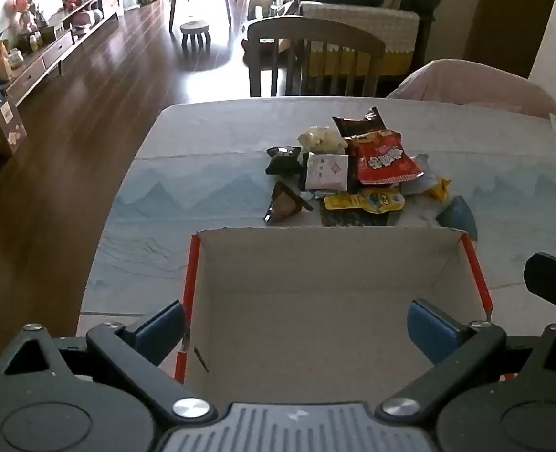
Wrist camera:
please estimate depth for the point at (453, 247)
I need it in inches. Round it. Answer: 14
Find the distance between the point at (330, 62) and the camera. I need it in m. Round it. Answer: 2.03
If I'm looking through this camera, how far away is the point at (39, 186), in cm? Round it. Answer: 162
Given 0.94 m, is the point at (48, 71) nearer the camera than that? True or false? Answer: False.
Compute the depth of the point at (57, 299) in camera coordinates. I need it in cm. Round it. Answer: 122
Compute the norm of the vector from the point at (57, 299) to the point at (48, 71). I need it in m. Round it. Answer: 2.11
